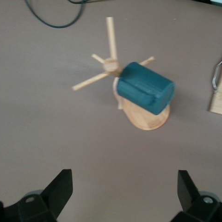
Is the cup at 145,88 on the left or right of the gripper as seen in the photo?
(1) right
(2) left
1
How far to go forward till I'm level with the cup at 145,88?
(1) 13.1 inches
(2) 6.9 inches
2
